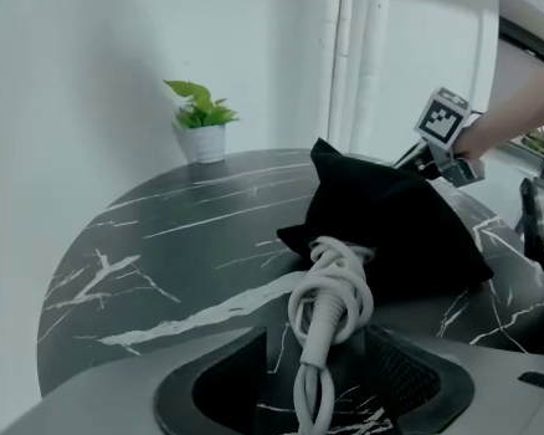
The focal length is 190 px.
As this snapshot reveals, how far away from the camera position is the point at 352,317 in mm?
77

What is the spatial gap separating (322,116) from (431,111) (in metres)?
0.610

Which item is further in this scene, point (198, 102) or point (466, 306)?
point (198, 102)

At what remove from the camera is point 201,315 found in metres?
0.132

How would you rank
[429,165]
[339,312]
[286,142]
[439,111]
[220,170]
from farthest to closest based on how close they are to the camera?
[286,142]
[220,170]
[429,165]
[439,111]
[339,312]

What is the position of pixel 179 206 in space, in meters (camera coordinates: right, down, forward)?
(-0.149, -0.018, 0.300)

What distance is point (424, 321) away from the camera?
0.097 m

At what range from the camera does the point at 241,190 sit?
335 millimetres

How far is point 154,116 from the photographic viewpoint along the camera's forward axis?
1.392ft

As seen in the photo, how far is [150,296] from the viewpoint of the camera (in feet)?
0.494

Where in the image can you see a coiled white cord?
[330,293]

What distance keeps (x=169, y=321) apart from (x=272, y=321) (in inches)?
3.17

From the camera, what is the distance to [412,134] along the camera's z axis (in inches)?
29.07

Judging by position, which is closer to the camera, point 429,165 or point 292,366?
point 292,366

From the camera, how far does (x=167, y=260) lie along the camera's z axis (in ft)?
0.626

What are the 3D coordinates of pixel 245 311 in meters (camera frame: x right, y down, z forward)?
(-0.022, 0.069, 0.132)

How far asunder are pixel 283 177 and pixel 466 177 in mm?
346

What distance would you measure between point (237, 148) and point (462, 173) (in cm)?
74.9
